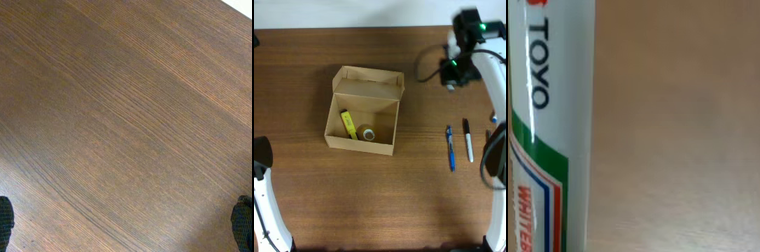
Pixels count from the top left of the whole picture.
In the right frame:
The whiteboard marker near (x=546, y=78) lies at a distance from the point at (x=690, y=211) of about 195 mm.
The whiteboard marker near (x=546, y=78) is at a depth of 57 mm.
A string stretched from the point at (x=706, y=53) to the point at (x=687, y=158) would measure 58 mm.
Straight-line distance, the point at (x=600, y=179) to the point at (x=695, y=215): 59 mm.
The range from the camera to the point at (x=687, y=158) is 231 mm.
